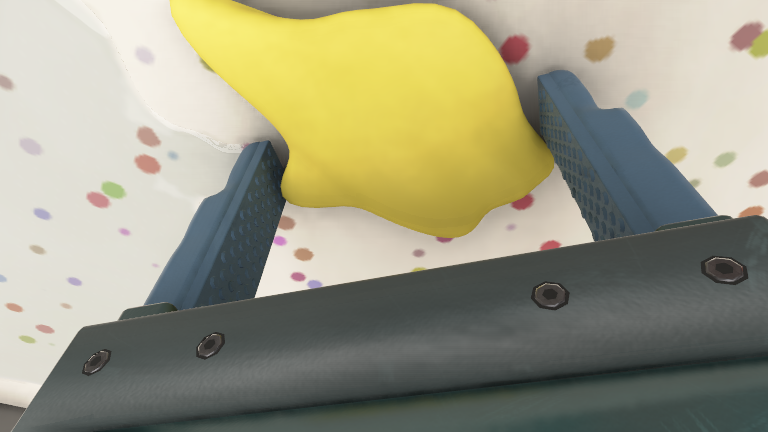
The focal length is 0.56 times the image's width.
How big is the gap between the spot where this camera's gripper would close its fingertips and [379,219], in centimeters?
4.3

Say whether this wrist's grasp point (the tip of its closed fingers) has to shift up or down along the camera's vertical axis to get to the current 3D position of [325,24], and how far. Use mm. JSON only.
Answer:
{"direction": "up", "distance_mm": 22}

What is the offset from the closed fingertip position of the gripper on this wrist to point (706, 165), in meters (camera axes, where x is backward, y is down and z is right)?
(-0.010, 0.009, 0.111)

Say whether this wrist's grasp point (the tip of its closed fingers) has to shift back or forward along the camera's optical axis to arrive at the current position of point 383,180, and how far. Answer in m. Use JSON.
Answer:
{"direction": "back", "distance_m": 0.018}

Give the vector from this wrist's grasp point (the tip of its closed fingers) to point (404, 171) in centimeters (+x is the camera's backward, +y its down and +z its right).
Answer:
(2.0, 1.4, 0.0)

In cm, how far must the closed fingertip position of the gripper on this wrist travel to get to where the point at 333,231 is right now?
5.7

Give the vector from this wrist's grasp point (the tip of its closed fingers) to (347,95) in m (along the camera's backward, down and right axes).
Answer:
(0.030, -0.005, -0.016)

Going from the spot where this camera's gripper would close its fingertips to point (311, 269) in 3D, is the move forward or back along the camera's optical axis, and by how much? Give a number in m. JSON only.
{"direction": "forward", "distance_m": 0.053}

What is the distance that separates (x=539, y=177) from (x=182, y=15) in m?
0.12

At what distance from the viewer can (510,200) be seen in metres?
0.15

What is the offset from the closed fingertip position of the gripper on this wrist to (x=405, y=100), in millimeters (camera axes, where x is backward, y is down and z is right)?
(27, -5, 0)

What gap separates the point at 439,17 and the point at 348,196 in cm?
5.9

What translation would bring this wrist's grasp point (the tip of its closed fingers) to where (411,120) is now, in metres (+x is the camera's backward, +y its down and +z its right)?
(0.023, 0.000, 0.002)

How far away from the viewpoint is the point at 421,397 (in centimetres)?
5.4

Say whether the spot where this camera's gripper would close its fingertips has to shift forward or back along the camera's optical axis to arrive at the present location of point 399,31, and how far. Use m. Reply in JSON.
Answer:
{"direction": "back", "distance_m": 0.036}

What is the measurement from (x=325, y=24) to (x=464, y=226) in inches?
2.99

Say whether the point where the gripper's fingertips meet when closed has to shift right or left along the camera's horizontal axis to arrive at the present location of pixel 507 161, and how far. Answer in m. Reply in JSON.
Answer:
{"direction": "right", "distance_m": 0.032}

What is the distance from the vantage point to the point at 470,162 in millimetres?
135

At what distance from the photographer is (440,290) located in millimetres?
64

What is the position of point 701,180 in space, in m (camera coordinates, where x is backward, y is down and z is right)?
(-0.165, -0.013, 0.119)
